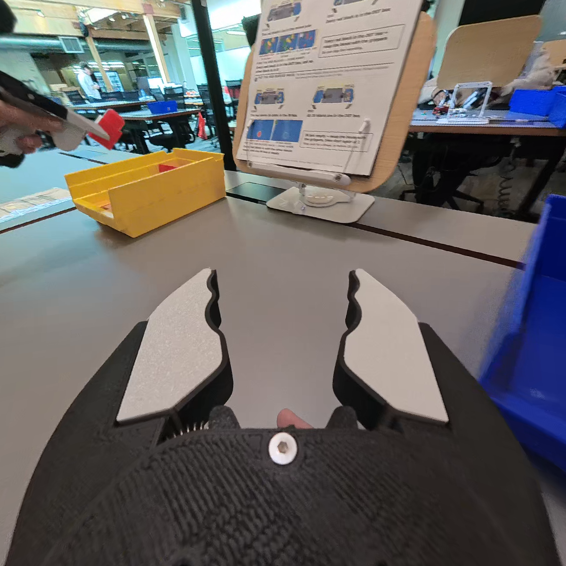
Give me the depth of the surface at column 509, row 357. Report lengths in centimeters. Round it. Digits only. 24
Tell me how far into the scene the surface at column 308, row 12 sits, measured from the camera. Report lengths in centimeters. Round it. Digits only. 40
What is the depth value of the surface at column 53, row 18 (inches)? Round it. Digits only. 187
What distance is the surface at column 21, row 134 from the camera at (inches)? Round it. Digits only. 14
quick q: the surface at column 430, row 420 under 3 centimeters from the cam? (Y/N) N
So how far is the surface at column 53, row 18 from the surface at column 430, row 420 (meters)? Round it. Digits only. 8.46
